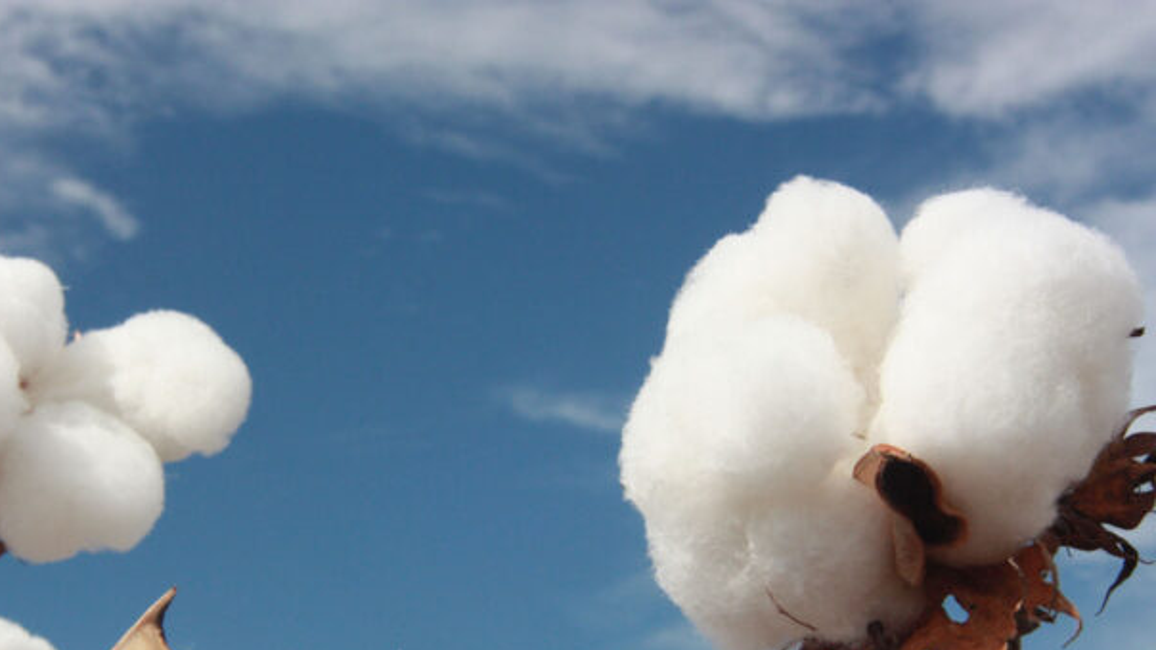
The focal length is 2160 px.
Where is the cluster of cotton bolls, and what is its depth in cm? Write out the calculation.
Location: (866, 377)
Opposite edges: (651, 549), (1107, 239)
Apparent span = √((1107 - 651)² + (549 - 239)²) = 551 px
Actual span ≈ 8.7 cm
Depth = focal length · actual span / apparent span = 2160 · 8.7 / 551 = 34.1 cm
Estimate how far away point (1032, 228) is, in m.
0.34
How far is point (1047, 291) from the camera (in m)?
0.33
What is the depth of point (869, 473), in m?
0.33
